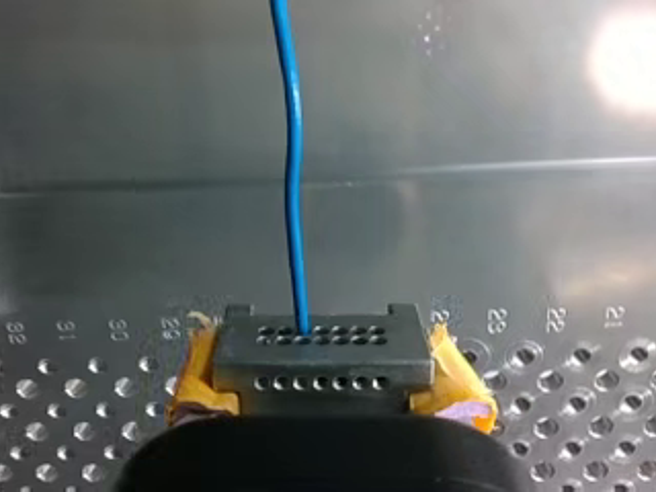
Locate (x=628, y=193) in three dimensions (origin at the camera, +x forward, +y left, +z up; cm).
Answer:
(20.6, -9.8, 1.7)

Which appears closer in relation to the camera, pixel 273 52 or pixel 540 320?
pixel 273 52

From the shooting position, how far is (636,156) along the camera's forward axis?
0.202 metres

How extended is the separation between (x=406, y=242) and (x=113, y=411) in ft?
0.440

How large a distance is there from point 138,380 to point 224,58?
0.410ft

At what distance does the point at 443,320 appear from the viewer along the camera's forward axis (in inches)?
8.79

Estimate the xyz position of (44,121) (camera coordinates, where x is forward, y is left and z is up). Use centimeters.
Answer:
(20.7, 9.6, 4.2)

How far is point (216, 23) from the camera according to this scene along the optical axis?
19.5 cm

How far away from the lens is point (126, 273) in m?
0.223

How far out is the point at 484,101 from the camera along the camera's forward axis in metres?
0.199

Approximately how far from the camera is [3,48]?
20.0 centimetres

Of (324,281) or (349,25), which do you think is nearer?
(349,25)

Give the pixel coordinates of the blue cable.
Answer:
(290,185)

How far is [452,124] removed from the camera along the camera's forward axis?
202 millimetres

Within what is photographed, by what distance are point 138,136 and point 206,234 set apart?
0.040 metres

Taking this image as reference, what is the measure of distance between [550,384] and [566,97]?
10.3cm

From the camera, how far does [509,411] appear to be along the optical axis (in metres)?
0.233
